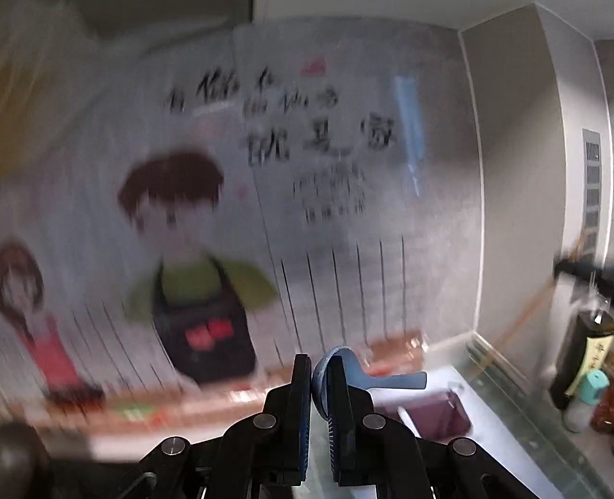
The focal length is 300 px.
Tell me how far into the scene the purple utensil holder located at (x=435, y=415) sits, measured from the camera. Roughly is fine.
~37 cm
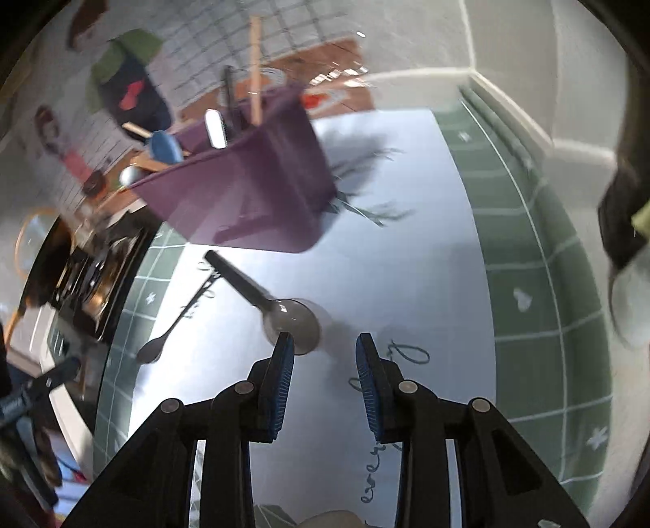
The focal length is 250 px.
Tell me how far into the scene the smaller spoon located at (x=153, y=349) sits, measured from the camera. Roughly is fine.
~20 cm
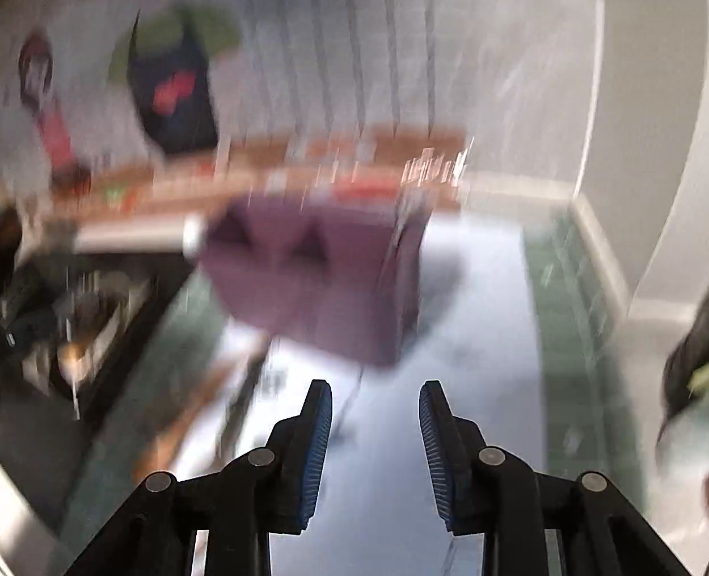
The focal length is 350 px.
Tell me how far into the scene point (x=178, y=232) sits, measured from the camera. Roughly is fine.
~50 cm
